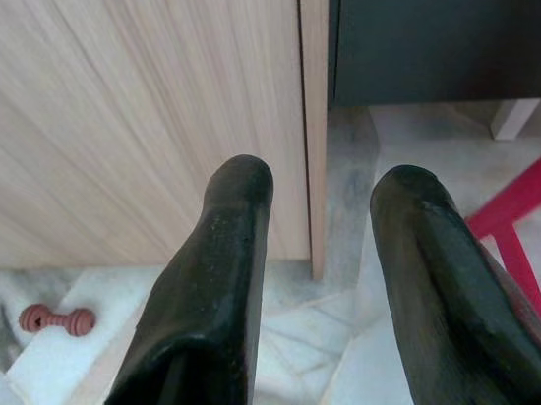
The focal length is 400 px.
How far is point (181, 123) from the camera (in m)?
0.302
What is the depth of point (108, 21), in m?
0.226
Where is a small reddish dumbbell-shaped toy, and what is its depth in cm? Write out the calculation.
Pixel: (36, 317)
Opposite edges: (20, 316), (94, 323)
Size in the image = √((94 - 20)² + (323 - 316)²) = 74 px
True size ≈ 10.7 cm
Depth = focal length × true size / size in the image = 400 × 10.7 / 74 = 57.8 cm
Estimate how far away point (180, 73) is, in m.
0.260
